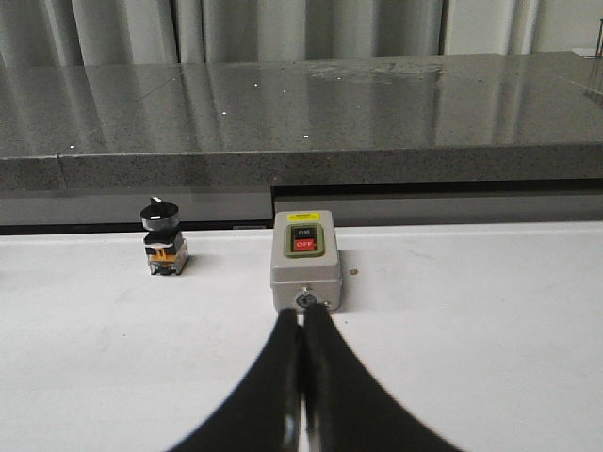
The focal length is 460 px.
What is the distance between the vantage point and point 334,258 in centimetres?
38.9

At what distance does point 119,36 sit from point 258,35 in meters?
0.319

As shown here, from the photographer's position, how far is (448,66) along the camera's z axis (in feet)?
3.069

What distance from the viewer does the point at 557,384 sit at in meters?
0.326

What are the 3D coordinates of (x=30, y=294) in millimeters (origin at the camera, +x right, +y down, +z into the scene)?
(-253, 75, 443)

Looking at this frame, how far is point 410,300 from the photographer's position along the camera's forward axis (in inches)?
16.37

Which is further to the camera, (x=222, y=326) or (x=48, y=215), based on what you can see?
(x=48, y=215)

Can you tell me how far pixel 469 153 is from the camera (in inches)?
19.27

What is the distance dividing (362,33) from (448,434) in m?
0.960

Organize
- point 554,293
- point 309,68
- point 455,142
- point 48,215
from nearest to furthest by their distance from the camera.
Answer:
1. point 554,293
2. point 455,142
3. point 48,215
4. point 309,68

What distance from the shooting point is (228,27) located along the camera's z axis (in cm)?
105.3

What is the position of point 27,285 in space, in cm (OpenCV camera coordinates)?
(-26.3, 6.9, 45.4)

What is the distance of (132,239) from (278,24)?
0.727m

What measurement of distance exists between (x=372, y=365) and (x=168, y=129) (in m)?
0.389

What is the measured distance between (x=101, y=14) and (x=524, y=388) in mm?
1089

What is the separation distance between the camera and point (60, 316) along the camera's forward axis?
1.349ft

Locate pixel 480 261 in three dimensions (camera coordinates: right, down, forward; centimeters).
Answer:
(18.4, 4.7, 47.0)

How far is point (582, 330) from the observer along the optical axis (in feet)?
1.231

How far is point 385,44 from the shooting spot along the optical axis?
108.2 centimetres

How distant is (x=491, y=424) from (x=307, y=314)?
0.253 m

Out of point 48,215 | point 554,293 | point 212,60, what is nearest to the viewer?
point 554,293

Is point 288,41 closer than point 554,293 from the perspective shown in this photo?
No

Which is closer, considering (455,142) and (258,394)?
(258,394)
